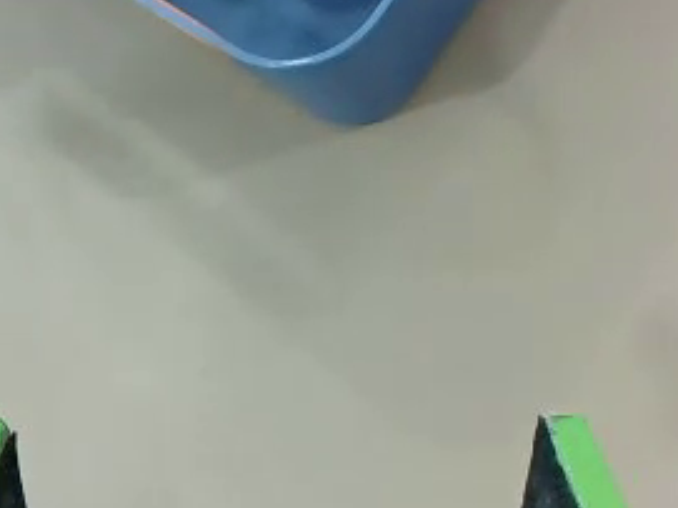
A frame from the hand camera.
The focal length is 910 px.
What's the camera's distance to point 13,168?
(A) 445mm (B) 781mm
A
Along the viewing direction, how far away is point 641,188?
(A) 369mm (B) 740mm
A
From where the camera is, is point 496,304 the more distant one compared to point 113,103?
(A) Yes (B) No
B
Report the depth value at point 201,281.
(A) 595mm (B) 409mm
B
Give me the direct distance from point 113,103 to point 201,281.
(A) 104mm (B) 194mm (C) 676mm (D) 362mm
A
